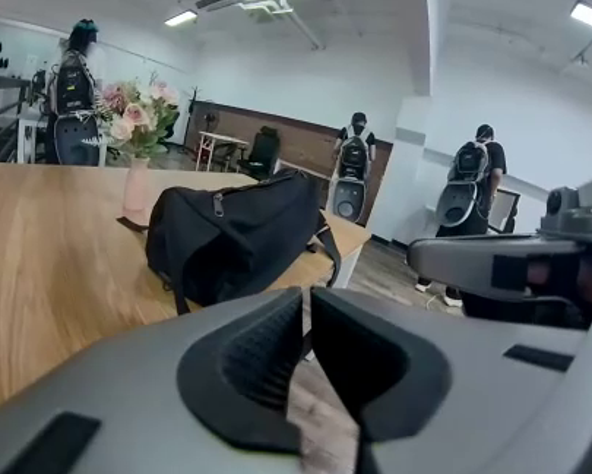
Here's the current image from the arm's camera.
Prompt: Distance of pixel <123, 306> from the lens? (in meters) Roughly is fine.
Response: 0.26 meters

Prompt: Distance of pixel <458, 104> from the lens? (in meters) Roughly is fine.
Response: 2.10 meters

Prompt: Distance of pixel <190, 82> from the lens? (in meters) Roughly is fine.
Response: 4.38 meters

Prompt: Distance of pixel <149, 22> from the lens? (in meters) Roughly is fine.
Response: 2.95 meters

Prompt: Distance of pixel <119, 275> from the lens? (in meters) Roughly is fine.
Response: 0.30 meters

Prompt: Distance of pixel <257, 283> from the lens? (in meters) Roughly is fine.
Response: 0.36 meters

